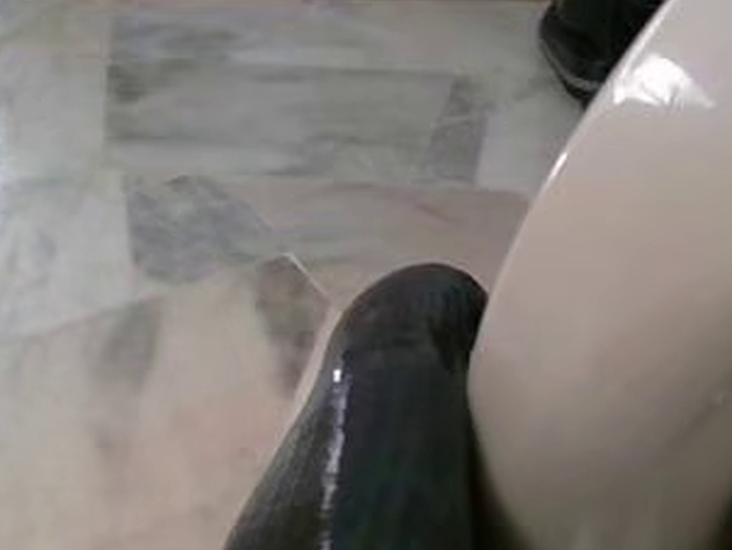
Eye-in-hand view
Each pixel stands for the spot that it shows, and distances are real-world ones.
The point at <81, 307> and the point at <650, 480> are one hundred thirteen centimetres apart.
From the lens, the point at <81, 307> is about one hundred fourteen centimetres away.
Between the point at <261, 200> and the point at <40, 497>, the more distant from the lens is the point at <261, 200>.
Along the depth axis, the point at <161, 193> lies beyond the point at <650, 480> by one hundred twenty-four centimetres.
